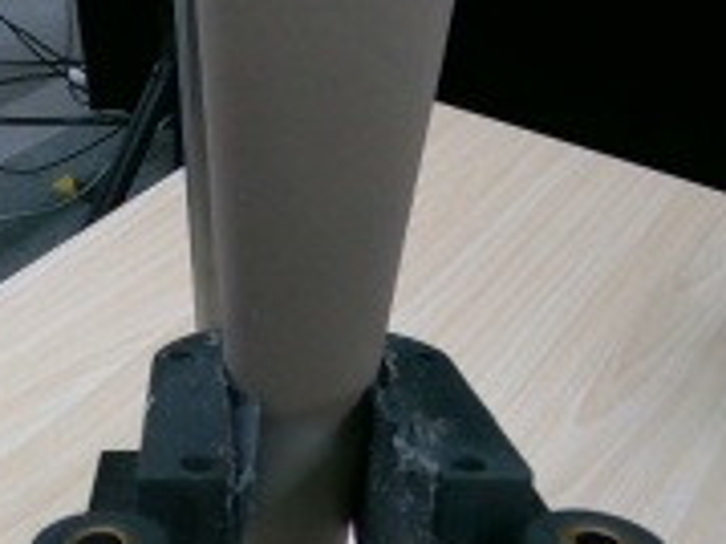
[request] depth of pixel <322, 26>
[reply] 6.5cm.
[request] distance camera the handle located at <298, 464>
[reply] 9.7cm.
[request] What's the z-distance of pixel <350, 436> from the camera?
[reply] 9.7cm.
